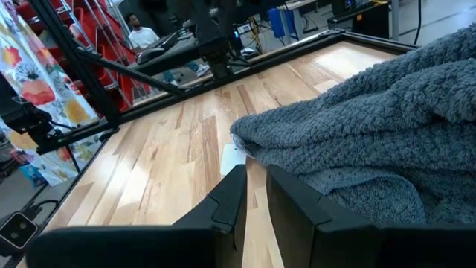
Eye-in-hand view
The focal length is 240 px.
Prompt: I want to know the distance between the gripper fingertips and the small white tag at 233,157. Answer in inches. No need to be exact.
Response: The gap between the jaw tips and the small white tag at 233,157 is about 10 in.

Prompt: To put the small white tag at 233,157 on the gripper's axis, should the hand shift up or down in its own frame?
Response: To aim directly at the small white tag at 233,157, the end effector must shift, in its own frame, down.

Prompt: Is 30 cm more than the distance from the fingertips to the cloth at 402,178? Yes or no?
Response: yes

